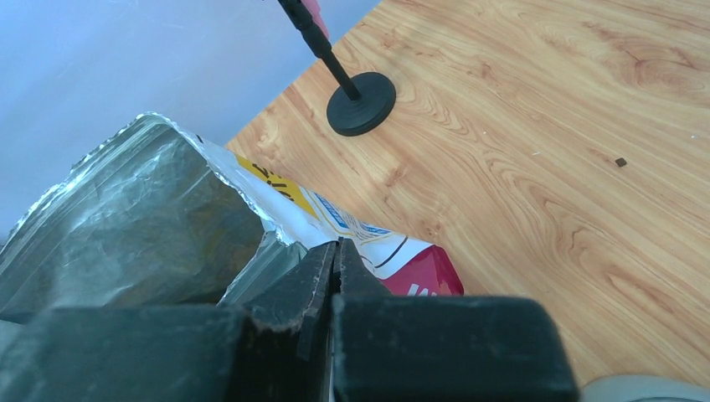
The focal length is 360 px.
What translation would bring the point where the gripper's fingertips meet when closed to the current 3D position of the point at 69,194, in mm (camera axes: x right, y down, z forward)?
(-137, -20, 31)

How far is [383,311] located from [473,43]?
21.10 inches

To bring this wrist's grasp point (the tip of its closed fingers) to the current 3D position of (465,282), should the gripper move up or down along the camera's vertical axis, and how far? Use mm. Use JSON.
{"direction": "down", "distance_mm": 65}

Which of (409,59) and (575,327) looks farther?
(409,59)

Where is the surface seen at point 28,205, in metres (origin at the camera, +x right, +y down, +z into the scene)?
(-0.572, 0.012, 0.629)

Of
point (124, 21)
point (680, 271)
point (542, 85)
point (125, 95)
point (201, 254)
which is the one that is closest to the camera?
point (201, 254)

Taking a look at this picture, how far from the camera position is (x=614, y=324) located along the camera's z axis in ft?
0.94

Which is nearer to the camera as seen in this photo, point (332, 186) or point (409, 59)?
point (332, 186)

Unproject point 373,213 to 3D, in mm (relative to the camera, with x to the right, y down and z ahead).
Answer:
(28, 18, 443)

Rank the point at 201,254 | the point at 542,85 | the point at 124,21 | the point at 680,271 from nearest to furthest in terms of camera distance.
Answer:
the point at 201,254
the point at 680,271
the point at 542,85
the point at 124,21

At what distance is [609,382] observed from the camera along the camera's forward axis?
0.26m

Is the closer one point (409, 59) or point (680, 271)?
point (680, 271)

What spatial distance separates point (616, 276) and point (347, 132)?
35.5cm

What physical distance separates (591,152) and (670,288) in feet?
0.46

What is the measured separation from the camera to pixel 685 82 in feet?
1.12

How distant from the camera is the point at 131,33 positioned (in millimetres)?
546

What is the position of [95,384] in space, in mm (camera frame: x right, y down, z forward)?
(-22, 16, 30)

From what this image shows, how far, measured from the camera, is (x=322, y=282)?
9.5cm

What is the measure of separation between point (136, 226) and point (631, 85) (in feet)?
1.51

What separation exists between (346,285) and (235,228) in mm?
155

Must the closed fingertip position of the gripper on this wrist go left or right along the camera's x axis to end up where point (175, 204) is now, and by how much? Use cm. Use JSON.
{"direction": "left", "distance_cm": 9.5}

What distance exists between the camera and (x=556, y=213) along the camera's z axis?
0.34 metres

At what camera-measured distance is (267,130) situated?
24.74 inches

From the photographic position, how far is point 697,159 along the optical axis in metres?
0.31

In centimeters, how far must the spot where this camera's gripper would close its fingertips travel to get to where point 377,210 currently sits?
29.7

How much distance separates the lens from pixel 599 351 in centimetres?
28.2

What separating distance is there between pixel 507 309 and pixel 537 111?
0.43m
